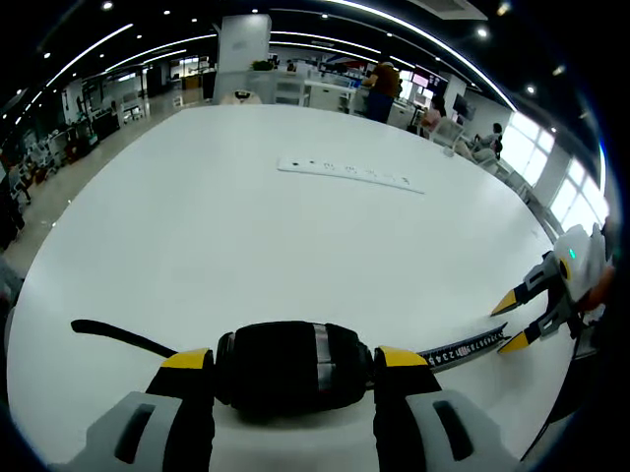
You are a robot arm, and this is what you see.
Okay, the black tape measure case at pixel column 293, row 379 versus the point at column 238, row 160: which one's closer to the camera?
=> black tape measure case at pixel column 293, row 379
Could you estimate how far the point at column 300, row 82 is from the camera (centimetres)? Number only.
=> 209.6
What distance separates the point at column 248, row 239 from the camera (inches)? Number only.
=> 8.7
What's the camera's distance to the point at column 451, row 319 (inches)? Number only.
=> 7.3
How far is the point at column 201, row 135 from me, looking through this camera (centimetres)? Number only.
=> 41.4
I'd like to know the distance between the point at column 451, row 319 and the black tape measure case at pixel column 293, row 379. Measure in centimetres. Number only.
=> 21.1
